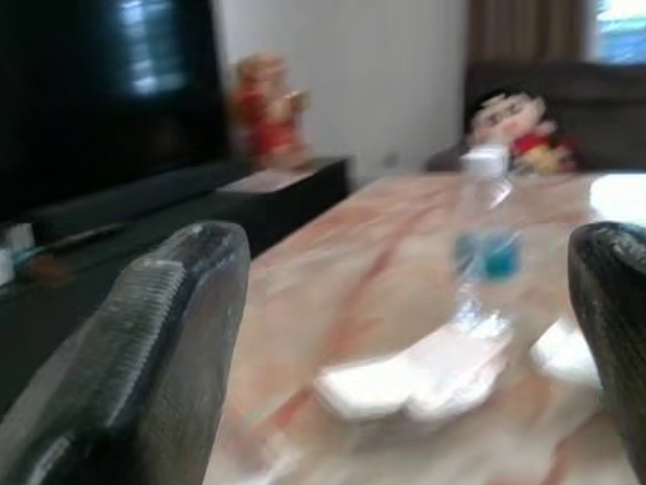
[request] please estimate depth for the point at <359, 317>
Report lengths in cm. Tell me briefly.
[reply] The point at <359, 317> sits 49.2 cm from the camera.
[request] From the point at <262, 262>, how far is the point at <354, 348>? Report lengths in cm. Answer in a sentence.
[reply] The distance of the point at <262, 262> from the point at <354, 348> is about 23.4 cm.
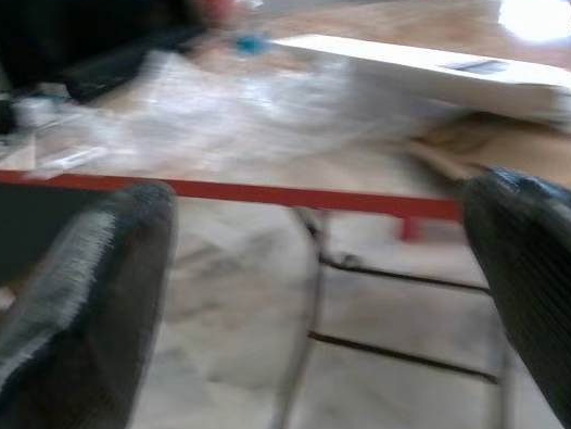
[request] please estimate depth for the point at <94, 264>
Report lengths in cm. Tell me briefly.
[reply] The point at <94, 264> sits 6.1 cm from the camera.
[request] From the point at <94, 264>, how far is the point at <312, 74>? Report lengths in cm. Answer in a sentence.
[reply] The distance of the point at <94, 264> from the point at <312, 74> is about 35.6 cm.
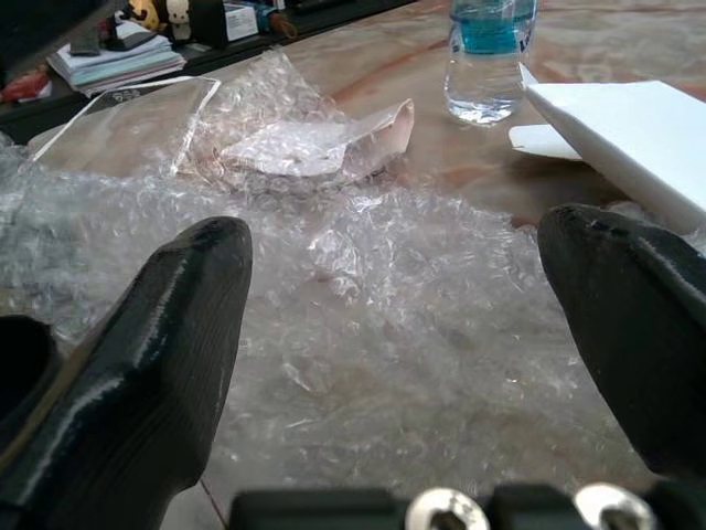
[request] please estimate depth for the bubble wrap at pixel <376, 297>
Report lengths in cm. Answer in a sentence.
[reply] The bubble wrap at pixel <376, 297> sits 13.9 cm from the camera.
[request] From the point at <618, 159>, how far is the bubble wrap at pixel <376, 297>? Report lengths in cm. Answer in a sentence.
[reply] The distance of the point at <618, 159> from the bubble wrap at pixel <376, 297> is about 8.0 cm.
